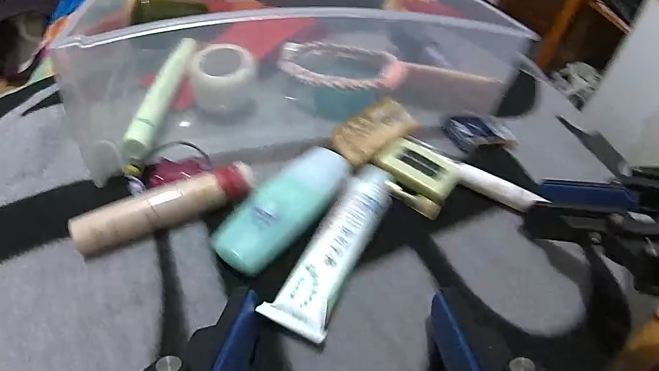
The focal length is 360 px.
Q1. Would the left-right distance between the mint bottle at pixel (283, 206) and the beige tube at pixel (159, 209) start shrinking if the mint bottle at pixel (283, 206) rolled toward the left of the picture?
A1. Yes.

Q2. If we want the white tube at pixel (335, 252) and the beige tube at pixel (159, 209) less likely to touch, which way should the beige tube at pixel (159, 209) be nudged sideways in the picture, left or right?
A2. Left.

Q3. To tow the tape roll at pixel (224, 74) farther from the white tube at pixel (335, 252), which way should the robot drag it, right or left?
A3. Left.

